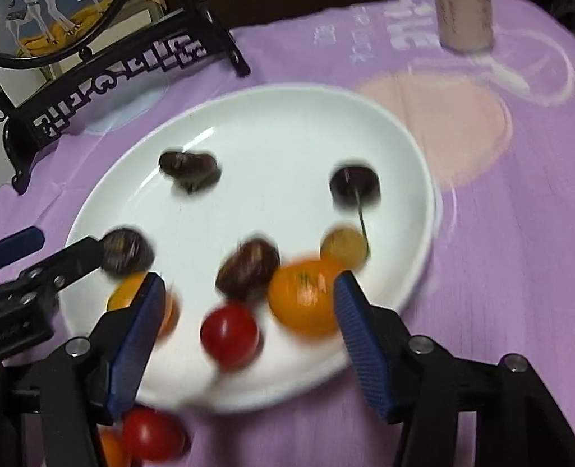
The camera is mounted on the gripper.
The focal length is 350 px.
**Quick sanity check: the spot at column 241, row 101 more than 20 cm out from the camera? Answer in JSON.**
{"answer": true}

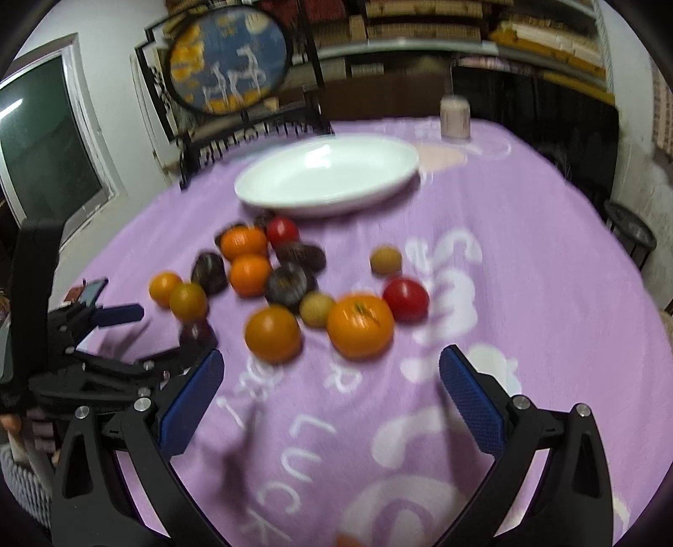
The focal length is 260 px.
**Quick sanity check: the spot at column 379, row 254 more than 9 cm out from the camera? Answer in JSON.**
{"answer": true}

